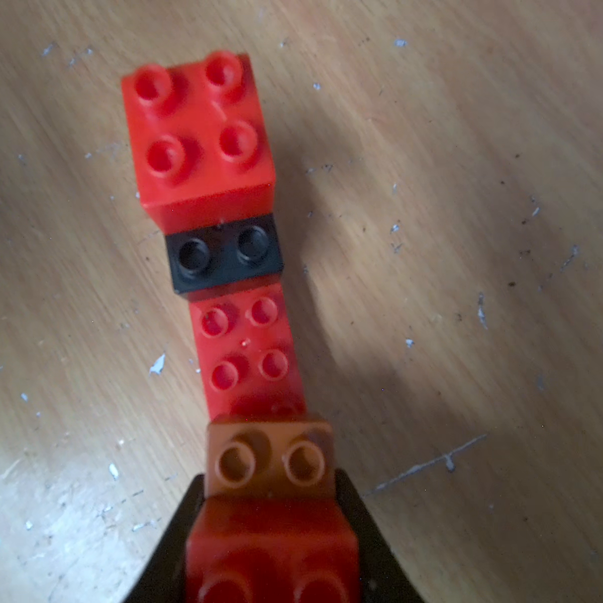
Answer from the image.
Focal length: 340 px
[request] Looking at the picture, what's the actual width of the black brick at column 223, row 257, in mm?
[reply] About 16 millimetres
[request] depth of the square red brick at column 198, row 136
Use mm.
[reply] About 79 millimetres
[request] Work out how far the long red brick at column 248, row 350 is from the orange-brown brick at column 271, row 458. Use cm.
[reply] About 2.9 centimetres
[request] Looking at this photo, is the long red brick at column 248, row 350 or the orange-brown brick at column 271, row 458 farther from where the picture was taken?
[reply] The long red brick
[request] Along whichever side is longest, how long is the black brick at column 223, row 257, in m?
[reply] About 0.030 metres
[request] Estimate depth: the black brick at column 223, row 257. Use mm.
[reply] About 91 millimetres
